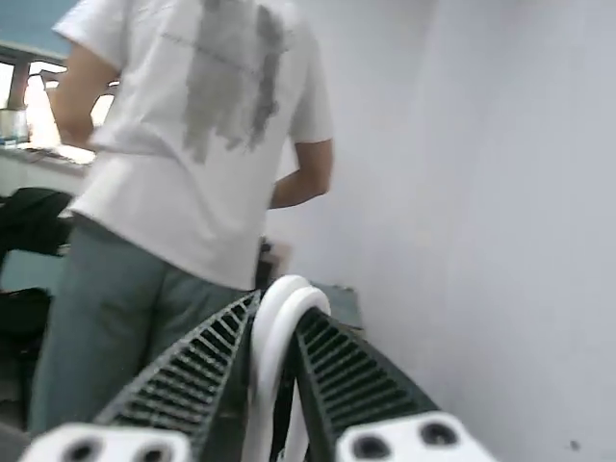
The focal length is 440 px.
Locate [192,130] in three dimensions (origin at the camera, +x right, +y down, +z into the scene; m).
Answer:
(-0.177, -0.156, 0.704)

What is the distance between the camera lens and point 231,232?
76.3 centimetres

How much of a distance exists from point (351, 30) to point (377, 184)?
2.046 feet

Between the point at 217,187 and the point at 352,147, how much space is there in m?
1.093

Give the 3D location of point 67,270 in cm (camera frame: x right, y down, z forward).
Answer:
(-38.1, 7.1, 71.2)

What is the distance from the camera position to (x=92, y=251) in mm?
698

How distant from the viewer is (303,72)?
2.610 feet

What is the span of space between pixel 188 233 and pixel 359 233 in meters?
1.096

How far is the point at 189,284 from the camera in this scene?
0.733 meters

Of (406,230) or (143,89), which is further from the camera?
(406,230)

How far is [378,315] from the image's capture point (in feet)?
5.449

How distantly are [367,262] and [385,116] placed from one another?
581mm

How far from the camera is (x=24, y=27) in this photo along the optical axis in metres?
1.889

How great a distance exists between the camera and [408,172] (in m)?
1.632

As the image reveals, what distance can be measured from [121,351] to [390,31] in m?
1.552

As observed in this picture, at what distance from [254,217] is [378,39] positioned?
1.250 metres

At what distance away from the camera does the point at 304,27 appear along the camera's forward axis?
774 millimetres

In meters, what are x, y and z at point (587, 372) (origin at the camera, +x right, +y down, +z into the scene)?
(0.516, 0.263, 0.786)

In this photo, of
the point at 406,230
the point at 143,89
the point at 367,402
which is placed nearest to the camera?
the point at 367,402

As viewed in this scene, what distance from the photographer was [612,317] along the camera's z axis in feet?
2.529

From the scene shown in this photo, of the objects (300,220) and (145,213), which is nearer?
(145,213)

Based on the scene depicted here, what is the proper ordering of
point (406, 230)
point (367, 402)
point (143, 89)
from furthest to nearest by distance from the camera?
point (406, 230), point (143, 89), point (367, 402)

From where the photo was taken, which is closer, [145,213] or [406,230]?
[145,213]
